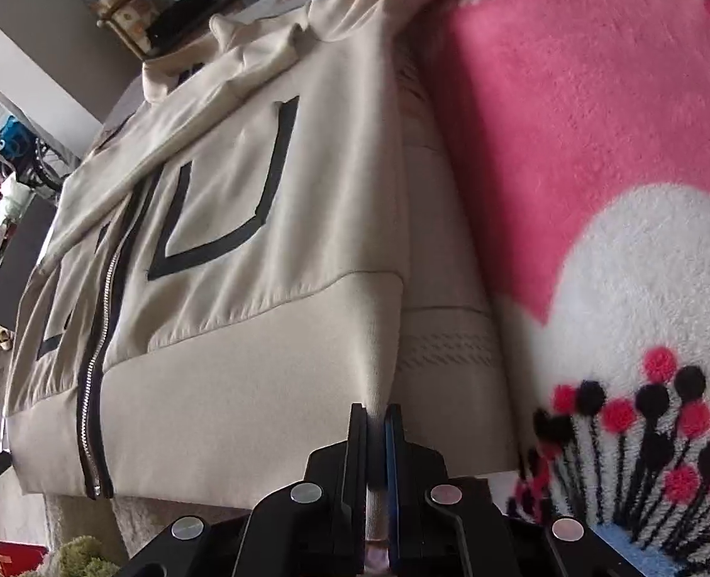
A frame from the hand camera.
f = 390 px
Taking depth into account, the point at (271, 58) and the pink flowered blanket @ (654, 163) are 325 millimetres apart.
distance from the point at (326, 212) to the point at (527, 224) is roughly 88 millimetres
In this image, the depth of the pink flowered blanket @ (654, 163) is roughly 107 millimetres.
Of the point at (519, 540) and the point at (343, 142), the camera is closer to the point at (519, 540).
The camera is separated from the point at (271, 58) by 311 millimetres.
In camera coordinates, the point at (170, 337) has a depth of 208 millimetres.
